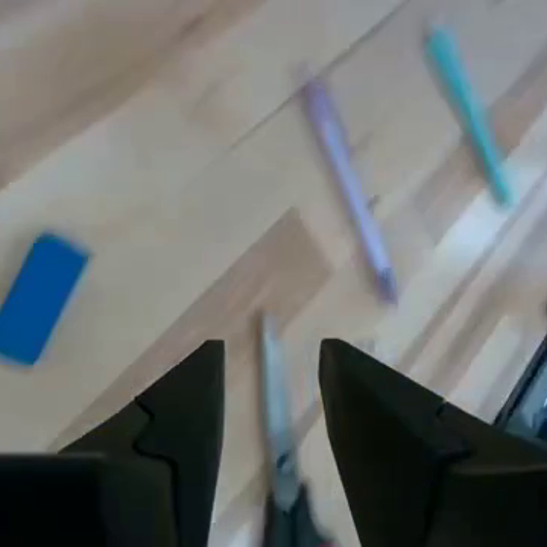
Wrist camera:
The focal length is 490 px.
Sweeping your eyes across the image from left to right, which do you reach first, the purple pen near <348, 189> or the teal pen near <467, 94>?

the purple pen

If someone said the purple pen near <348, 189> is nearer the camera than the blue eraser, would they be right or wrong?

wrong

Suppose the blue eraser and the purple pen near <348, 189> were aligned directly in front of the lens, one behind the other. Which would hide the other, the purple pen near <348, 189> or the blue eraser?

the blue eraser

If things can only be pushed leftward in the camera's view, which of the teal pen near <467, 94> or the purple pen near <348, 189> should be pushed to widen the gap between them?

the purple pen

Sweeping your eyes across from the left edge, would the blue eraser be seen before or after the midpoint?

before

